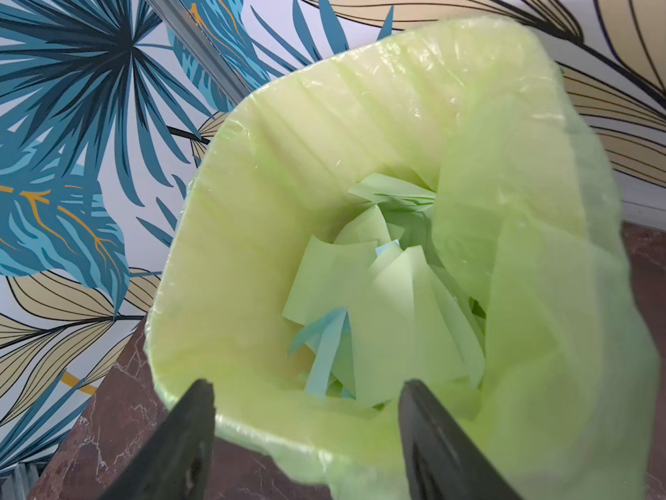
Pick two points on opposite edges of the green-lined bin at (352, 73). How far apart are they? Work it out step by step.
Real size: about 21.3 cm
Edge pixels: (167, 261), (628, 261)
Apparent size = 628 - 167 = 461 px
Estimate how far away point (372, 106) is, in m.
0.24
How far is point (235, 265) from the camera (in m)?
0.24
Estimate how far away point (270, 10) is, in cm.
42.1
